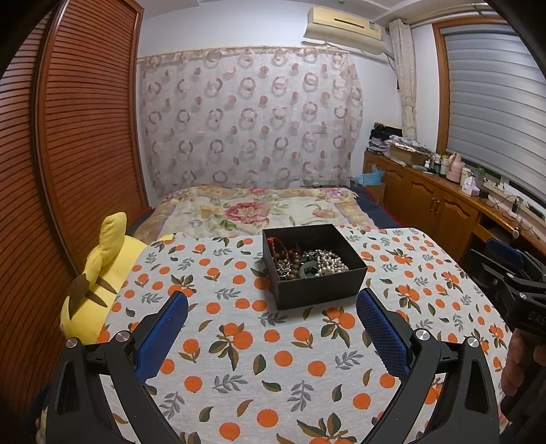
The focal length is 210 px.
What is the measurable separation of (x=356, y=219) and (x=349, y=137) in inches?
52.56

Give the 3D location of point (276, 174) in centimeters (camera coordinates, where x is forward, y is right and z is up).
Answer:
(215.6, 3.7, 61.5)

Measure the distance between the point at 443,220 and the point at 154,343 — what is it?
1.664 meters

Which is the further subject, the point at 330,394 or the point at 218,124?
the point at 218,124

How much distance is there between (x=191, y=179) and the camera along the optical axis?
6.713 feet

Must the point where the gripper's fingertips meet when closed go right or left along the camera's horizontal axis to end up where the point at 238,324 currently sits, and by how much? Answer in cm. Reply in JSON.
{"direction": "left", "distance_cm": 4.4}

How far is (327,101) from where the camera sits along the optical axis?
179.4 cm

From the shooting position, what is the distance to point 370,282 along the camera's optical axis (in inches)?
12.50

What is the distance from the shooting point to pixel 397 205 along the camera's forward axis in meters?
1.669

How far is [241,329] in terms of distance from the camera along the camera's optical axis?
245 mm

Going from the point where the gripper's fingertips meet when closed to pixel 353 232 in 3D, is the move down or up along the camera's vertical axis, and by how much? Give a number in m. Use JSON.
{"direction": "up", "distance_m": 0.036}

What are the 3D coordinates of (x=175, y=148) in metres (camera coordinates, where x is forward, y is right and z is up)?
(1.854, -0.989, 0.856)

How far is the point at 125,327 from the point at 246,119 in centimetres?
203.9

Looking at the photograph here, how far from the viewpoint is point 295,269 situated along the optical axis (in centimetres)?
31.1

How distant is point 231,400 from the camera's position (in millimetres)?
163

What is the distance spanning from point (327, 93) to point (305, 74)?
301mm

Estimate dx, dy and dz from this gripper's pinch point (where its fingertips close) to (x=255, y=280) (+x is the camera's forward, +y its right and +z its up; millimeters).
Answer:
(194, -28, -40)

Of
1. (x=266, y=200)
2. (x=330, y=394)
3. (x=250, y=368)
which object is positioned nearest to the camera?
(x=330, y=394)

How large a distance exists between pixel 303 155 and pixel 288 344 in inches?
82.79

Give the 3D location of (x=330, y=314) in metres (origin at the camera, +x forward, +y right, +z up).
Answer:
(0.266, 0.079, -0.112)

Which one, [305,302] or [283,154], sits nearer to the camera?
[305,302]

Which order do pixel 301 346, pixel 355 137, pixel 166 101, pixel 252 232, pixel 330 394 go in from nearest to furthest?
pixel 330 394 < pixel 301 346 < pixel 252 232 < pixel 166 101 < pixel 355 137

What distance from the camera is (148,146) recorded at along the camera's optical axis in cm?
177.8

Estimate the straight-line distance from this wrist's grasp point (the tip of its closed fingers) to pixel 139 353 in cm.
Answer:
8.9

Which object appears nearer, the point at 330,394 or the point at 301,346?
the point at 330,394

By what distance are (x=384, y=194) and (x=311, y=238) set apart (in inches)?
72.88

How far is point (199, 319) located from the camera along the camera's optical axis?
0.253 m
